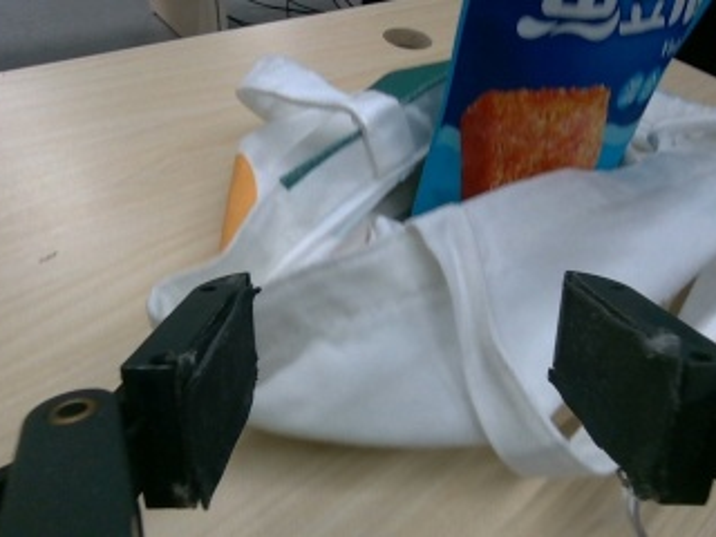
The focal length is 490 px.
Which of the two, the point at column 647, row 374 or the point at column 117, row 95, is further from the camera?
the point at column 117, row 95
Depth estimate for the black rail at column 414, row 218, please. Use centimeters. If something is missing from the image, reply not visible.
not visible
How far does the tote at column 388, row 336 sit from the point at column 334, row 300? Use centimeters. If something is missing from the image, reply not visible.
2.6 cm
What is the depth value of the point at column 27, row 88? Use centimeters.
35.0 cm
